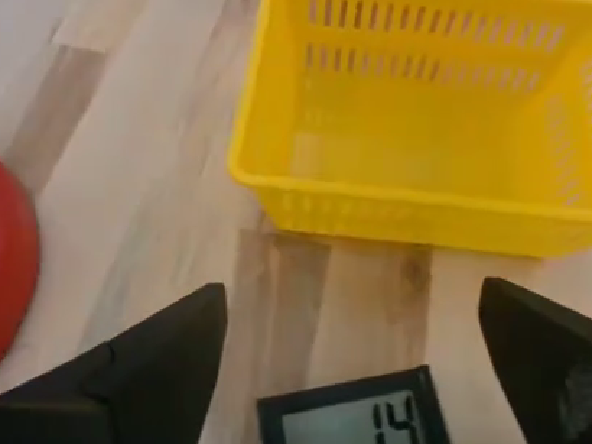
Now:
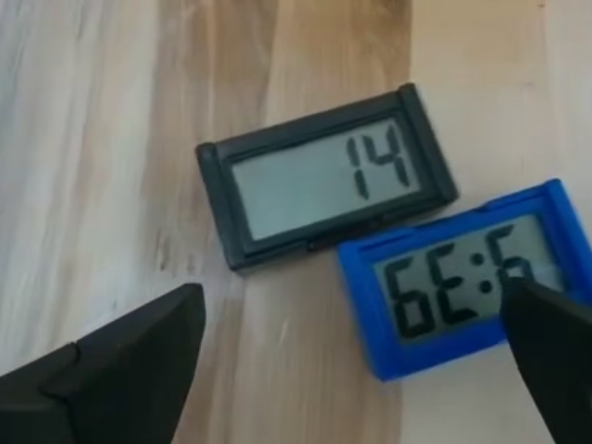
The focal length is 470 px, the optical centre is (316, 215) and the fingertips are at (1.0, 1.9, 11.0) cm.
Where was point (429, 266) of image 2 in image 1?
out of view
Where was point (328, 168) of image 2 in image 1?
[357, 427]
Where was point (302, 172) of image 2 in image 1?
[336, 429]
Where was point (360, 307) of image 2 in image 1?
out of view
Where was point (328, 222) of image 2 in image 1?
out of view
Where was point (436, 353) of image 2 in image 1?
out of view
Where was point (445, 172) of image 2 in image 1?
out of view
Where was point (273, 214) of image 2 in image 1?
out of view
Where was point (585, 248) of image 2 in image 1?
out of view
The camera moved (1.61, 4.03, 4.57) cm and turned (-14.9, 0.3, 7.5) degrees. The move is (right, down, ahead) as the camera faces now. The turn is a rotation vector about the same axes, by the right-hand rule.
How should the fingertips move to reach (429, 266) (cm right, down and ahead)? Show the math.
In image 1: out of view, so can't triangulate
Depth ≈ 11.8 cm
Right of the camera = (x − centre x) × depth / focal length = (429 − 316) × 11.8 / 470 = 2.8 cm
Down from the camera = (y − centre y) × depth / focal length = (266 − 215) × 11.8 / 470 = 1.3 cm
Offset = (right, down, depth) − fingertips = (2.8, 1.3, 11.8) − (1.0, 1.9, 11.0) = (1.8, -0.6, 0.8) cm
Would the fingertips close on that exact spot? maybe
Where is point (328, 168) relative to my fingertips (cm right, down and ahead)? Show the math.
In image 1: (357, 427)
Lens distortion: small
With the camera's turn undone = (357, 427) rotated by (14.9, -0.3, -7.5) degrees = (369, 287)
Shift in y = 287 − 168 = 119 px
Pixels from centre = 287 − 215 = 72 px
Depth = (focal length × move down − pixels from centre × move ahead) / shift = (470 × 4.03 − 72 × 4.57) / 119 = (1894.1 − 329.04) / 119 = 1565.06 / 119 = 13.2 cm
Right of the camera = (x − centre x) × depth / focal length = (328 − 316) × 13.2 / 470 = 0.3 cm
Down from the camera = (y − centre y) × depth / focal length = (168 − 215) × 13.2 / 470 = -1.3 cm
Offset = (right, down, depth) − fingertips = (0.3, -1.3, 13.2) − (1.0, 1.9, 11.0) = (-0.7, -3.2, 2.2) cm
Would the fingertips close on that exact spot? no
